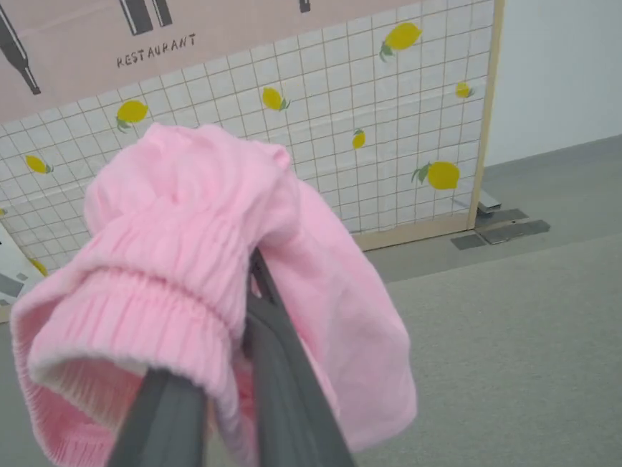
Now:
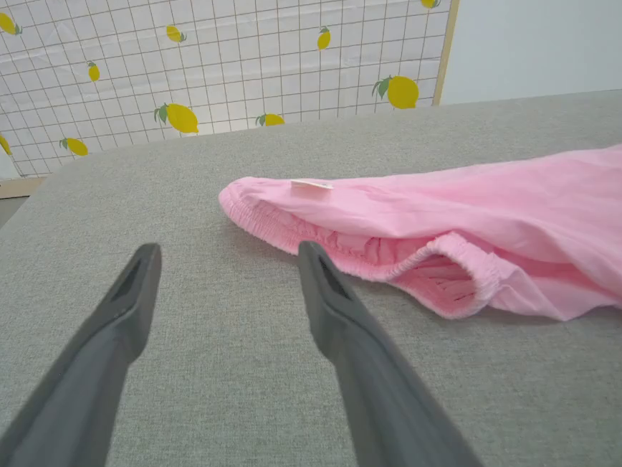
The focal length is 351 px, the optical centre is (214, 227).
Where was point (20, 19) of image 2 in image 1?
[50, 159]
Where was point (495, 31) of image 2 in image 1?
[522, 93]
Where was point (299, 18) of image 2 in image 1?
[332, 124]
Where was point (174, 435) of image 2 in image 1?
out of view
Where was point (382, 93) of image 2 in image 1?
[422, 179]
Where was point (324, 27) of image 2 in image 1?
[358, 129]
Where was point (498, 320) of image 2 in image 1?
out of view
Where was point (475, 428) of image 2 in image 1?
out of view
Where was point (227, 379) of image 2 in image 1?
out of view
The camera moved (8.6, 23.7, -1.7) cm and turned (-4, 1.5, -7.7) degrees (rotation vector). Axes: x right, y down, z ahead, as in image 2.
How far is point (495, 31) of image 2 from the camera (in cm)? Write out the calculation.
In image 1: (522, 93)
Lens distortion: too large to triangulate
Depth ≈ 96.1 cm
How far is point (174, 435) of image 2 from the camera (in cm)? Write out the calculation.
In image 1: out of view, so can't triangulate
Depth ≈ 19.1 cm
